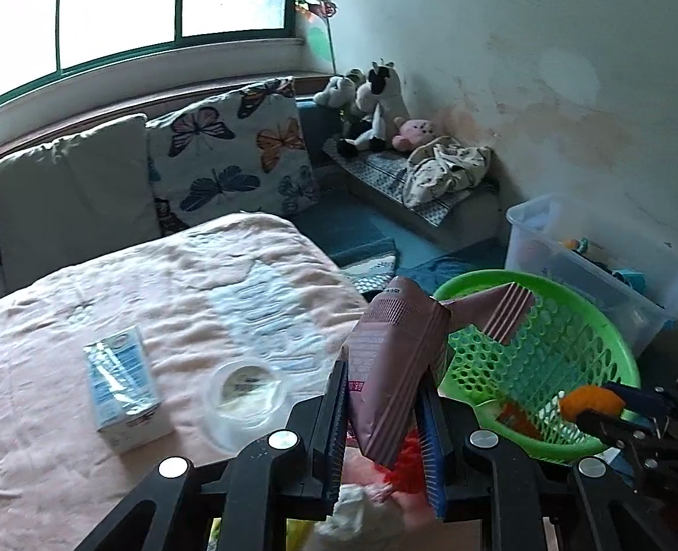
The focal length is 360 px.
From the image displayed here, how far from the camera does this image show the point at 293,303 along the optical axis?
408 mm

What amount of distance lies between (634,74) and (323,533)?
1.03 metres

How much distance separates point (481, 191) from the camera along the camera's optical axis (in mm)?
1022

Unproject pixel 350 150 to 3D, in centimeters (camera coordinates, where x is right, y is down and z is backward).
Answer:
(3.8, -46.7, -130.3)

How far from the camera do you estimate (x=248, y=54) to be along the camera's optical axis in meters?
1.65

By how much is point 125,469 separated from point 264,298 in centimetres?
24.9

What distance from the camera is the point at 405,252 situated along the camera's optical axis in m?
1.05

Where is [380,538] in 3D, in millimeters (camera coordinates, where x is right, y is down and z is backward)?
(21, 162, -180)

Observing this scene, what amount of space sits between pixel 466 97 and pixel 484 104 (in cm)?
7.8

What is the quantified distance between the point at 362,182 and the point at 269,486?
132.0 cm

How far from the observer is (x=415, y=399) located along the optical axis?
0.332 ft

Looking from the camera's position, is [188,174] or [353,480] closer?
[353,480]

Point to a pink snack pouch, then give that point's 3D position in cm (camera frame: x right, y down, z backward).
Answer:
(391, 382), at (1.5, 3.2, -10.3)

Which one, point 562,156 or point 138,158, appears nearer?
point 562,156

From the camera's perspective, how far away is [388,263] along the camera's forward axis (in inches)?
38.36

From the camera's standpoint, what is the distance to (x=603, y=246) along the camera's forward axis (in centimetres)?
78.6

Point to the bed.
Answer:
[85, 469]

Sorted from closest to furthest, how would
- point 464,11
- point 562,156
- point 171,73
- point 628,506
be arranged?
point 628,506 < point 562,156 < point 464,11 < point 171,73

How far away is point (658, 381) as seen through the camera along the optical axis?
1.976ft
